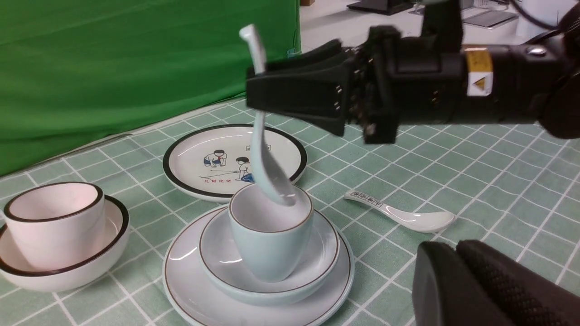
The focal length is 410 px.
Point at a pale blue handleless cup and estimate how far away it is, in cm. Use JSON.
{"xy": [270, 224], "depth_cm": 37.9}
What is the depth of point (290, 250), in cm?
34.6
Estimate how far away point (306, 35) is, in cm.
117.0
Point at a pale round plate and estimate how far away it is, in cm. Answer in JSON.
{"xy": [206, 159], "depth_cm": 57.5}
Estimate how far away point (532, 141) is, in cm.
66.4
